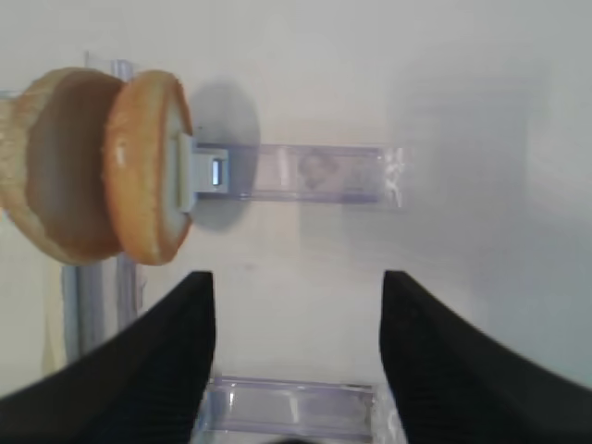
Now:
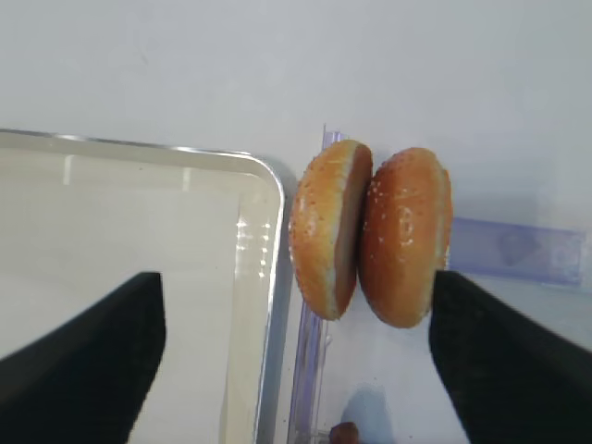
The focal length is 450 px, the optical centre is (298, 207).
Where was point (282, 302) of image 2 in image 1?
hidden
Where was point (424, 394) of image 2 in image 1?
[240, 325]
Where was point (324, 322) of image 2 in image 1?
[136, 265]
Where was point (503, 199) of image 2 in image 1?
[300, 120]
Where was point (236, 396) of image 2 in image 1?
[59, 347]
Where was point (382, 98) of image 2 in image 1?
[167, 17]
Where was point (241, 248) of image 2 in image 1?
hidden
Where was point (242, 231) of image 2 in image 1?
hidden
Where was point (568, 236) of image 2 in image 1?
[366, 153]
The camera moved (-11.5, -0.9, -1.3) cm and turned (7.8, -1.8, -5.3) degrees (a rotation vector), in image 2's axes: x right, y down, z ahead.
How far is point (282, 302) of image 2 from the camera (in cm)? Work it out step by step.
Same point in image 1: hidden, so can't triangulate
Depth by eye ≈ 30.1 cm
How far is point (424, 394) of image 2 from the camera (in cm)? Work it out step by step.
Same point in image 1: (240, 325)
Lens distortion: small
Without the rotation = (240, 325) rotated by (-7.8, 1.8, 5.3) degrees = (238, 387)
Parallax in x = 238 - 424 = -186 px
Pixels from centre = 238 - 298 = -60 px
Depth = (focal length * move right - pixels from centre * move ahead) / parallax = (450 * (-11.5) - (-60) * (-1.3)) / (-186) = (-5175 - 78) / (-186) = -5253 / (-186) = 28.2 cm
